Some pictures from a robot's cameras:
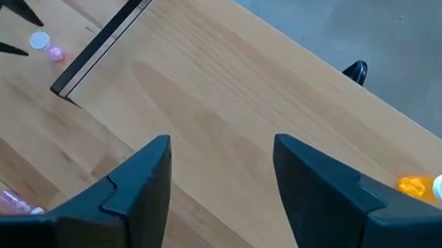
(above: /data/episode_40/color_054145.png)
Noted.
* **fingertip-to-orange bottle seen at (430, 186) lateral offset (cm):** right 18.5
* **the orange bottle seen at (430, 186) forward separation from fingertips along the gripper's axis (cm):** 12.9
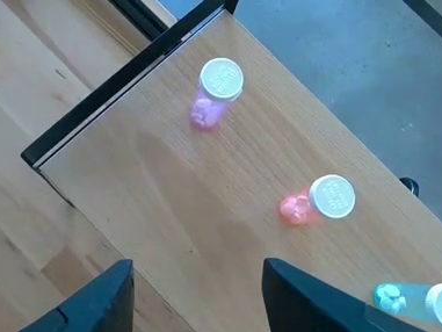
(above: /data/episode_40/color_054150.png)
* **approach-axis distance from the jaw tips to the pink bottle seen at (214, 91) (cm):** 14.3
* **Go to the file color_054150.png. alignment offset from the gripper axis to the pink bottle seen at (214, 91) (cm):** right 1.6 / up 4.3
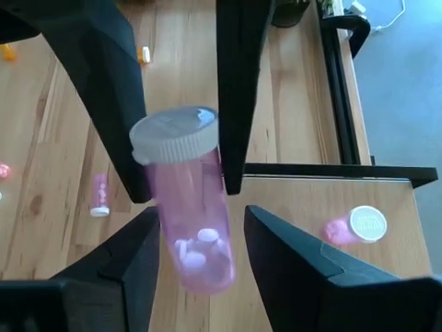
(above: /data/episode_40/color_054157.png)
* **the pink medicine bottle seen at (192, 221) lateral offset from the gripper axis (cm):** left 0.6
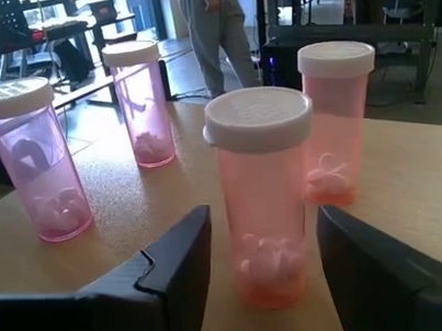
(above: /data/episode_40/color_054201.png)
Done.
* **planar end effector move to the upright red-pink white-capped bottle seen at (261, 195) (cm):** left 0.5 / up 1.7
